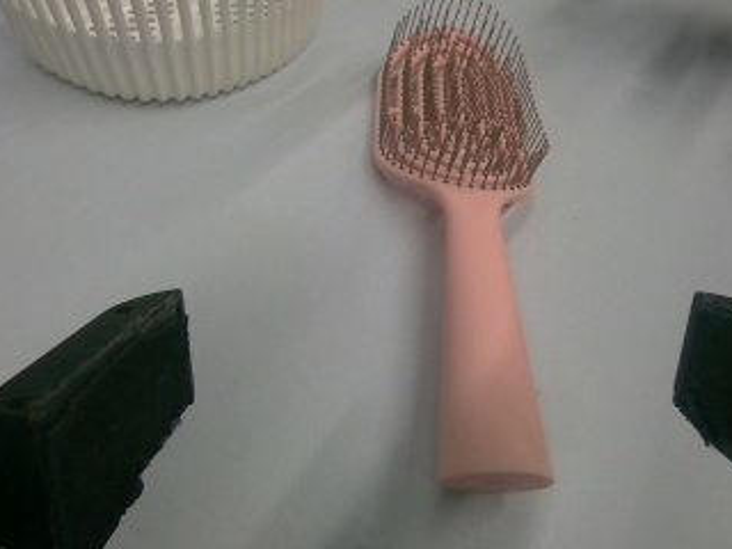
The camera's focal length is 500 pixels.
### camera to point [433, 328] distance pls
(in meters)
0.177

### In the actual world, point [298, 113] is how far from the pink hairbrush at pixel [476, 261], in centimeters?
12.4

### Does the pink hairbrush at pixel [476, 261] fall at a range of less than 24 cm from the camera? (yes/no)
yes

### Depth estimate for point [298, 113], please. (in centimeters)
23.8

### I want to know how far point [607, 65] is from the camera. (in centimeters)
30.6

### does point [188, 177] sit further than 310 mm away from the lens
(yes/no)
no

